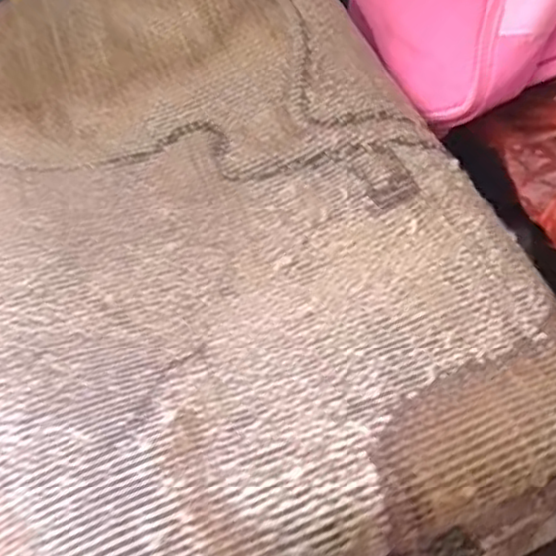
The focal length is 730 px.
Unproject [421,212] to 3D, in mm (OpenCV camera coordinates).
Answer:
(90, -41, 456)

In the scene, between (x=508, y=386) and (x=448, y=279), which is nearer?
(x=508, y=386)

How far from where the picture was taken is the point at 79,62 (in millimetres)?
570

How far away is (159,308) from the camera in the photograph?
445 mm

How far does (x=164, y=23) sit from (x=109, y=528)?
384 millimetres

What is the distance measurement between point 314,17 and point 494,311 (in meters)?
0.279

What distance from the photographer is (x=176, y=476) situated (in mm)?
353

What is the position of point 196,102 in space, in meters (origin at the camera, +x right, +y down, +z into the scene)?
(-0.061, -0.132, 0.547)

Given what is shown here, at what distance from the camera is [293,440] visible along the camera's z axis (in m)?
0.361

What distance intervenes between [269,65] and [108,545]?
35.2 cm

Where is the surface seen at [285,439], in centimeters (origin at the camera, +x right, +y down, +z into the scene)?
(0.4, 7.7, 36.2)

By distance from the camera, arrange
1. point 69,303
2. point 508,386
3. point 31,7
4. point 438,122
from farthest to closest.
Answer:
point 31,7, point 438,122, point 69,303, point 508,386

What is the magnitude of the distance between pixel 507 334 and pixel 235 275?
168mm

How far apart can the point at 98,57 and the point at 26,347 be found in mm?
256

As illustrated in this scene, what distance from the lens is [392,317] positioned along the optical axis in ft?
1.350

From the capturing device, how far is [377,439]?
13.91 inches

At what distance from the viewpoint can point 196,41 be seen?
0.562 metres

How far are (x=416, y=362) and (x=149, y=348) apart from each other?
149 millimetres

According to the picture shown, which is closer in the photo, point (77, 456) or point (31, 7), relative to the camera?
point (77, 456)

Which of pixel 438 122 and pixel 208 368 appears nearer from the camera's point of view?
pixel 208 368

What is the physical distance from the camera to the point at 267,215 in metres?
0.489

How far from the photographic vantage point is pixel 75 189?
19.79 inches

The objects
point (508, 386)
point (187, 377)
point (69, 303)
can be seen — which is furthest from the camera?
point (69, 303)
